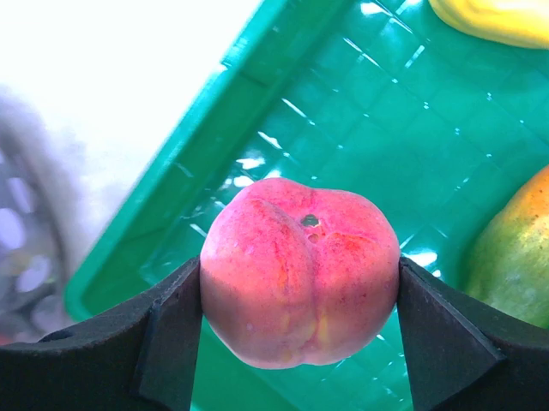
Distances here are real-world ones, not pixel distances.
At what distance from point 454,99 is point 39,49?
0.30m

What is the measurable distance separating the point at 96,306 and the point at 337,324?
0.19 m

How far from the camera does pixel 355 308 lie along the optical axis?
12.1 centimetres

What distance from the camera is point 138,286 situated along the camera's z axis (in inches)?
11.23

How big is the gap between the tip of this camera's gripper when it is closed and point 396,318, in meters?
0.14

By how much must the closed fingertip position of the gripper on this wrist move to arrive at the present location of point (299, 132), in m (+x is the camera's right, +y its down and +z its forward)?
(0.006, -0.077, 0.101)

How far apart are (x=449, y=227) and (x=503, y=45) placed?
114 mm

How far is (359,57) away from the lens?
9.05 inches

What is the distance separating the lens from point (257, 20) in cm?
18.4

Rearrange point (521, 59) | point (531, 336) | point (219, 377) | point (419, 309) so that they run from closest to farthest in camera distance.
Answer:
1. point (531, 336)
2. point (419, 309)
3. point (521, 59)
4. point (219, 377)

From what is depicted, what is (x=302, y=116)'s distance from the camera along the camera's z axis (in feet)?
0.81

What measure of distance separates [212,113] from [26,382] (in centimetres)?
16.6

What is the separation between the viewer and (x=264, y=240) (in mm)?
121

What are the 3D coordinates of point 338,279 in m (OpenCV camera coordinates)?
(0.021, 0.024, 0.119)

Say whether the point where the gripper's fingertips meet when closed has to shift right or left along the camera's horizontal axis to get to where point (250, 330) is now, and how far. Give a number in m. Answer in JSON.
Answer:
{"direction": "left", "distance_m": 0.019}

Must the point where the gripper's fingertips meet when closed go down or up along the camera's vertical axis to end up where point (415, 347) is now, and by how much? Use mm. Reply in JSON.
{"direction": "down", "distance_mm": 18}

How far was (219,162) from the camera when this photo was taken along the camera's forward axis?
0.26m

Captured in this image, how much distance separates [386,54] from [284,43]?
0.218ft

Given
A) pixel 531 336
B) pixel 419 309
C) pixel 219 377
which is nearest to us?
pixel 531 336

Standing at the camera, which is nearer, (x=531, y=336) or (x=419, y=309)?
(x=531, y=336)

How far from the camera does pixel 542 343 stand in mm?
64

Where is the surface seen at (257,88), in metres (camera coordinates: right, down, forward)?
(-0.009, -0.069, 0.222)

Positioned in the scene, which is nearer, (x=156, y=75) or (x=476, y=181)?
(x=476, y=181)

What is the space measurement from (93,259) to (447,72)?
0.24 metres

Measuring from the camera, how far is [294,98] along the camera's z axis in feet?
0.80

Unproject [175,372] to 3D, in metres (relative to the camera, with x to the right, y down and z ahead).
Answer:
(-0.028, 0.048, 0.109)

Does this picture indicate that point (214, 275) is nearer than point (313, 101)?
Yes
